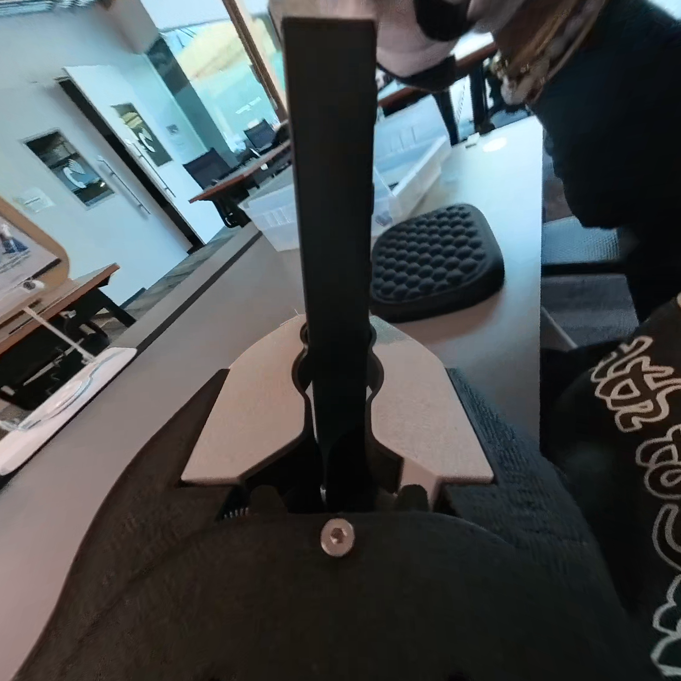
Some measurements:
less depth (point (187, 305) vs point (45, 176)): point (187, 305)
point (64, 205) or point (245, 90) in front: point (64, 205)
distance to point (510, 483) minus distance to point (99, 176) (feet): -12.4
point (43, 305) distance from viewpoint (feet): 5.3
